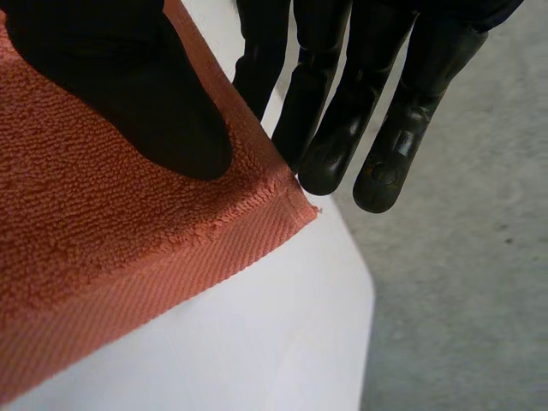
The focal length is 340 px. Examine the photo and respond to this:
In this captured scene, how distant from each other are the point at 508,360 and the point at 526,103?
1.302 ft

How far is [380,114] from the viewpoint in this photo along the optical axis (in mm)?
494

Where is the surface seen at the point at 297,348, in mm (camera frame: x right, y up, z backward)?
(23, -125, -289)

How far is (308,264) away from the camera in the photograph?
1.232 feet

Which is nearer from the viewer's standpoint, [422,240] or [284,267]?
[284,267]

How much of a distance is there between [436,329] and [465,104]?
1.188ft

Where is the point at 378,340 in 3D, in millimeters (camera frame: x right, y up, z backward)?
(195, -248, -605)

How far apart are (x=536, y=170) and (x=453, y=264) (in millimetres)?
172

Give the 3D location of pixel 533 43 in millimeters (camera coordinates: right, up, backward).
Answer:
(322, 195, -409)

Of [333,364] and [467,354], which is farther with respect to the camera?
[467,354]

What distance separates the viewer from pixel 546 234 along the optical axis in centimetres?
46.2

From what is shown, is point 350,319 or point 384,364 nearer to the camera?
point 350,319

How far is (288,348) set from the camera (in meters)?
0.28

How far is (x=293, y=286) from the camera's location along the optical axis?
0.33m

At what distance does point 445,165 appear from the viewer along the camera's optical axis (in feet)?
1.58

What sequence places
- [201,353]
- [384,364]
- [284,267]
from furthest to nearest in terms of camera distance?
[384,364] > [284,267] > [201,353]

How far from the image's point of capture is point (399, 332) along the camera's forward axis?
0.59m

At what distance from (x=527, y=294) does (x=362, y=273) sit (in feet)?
0.78

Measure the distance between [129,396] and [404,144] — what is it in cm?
16.2

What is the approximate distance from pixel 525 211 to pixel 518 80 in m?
0.17

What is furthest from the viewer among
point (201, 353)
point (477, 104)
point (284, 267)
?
point (477, 104)

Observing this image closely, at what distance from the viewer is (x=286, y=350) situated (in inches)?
10.78

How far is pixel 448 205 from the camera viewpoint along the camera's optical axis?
1.633 feet
